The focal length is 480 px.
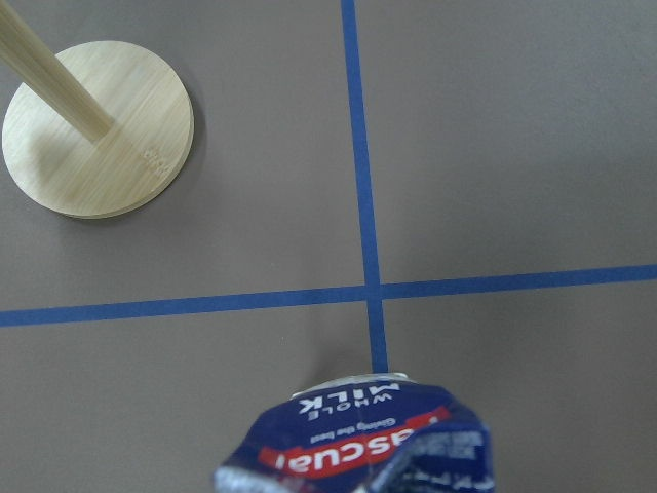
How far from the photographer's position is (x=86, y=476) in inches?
11.52

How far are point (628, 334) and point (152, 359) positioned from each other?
1.009 feet

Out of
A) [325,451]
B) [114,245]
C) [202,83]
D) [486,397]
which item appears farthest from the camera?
[202,83]

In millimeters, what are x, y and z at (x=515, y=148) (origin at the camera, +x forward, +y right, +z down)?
(334, 130, -70)

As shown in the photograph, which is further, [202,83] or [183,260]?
[202,83]

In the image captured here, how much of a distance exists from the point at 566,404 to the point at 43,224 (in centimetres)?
36.3

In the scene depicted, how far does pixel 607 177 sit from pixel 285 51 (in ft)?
0.800

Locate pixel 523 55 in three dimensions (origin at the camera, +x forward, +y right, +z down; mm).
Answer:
(348, 141, -141)

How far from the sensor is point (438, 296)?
12.35 inches

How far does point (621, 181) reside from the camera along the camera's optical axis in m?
0.329

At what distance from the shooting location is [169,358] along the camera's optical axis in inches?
12.05

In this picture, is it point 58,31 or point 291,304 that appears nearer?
point 291,304

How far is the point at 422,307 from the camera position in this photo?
1.024 ft

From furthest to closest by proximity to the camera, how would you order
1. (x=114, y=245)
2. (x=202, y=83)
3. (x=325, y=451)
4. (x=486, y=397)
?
(x=202, y=83), (x=114, y=245), (x=486, y=397), (x=325, y=451)

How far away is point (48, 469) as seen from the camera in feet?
0.962

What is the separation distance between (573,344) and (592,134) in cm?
14.8

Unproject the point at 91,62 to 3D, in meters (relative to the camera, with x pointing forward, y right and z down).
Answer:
(0.335, -0.167, -0.131)

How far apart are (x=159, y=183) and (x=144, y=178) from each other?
0.036 ft

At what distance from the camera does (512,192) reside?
1.075 feet

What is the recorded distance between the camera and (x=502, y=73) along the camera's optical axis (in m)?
0.345

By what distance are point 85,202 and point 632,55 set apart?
400 millimetres

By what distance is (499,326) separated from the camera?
0.310m

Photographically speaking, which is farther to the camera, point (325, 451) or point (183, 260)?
point (183, 260)
